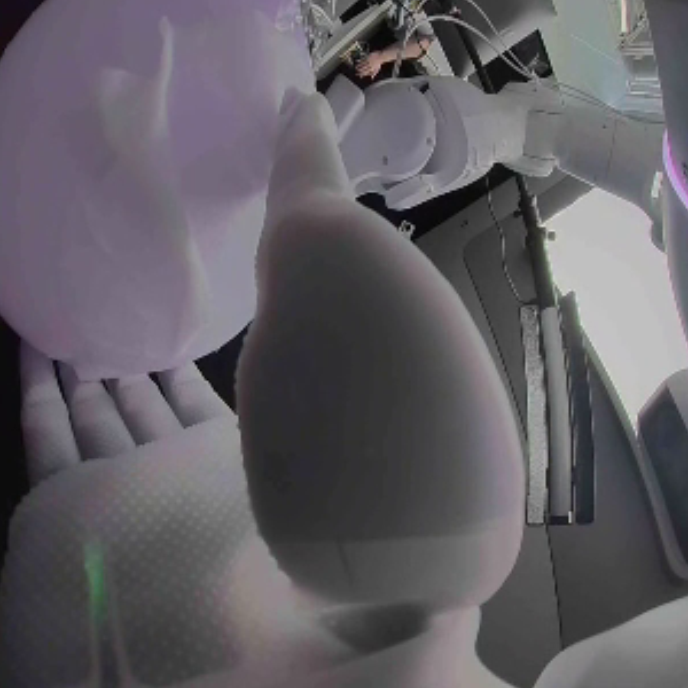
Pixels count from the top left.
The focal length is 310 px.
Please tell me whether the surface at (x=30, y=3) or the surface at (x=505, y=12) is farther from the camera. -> The surface at (x=505, y=12)
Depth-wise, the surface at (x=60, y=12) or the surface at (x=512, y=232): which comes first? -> The surface at (x=60, y=12)
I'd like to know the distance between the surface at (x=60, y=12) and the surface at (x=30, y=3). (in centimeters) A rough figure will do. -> About 4 cm
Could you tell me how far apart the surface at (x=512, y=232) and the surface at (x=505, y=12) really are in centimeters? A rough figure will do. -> About 141 cm
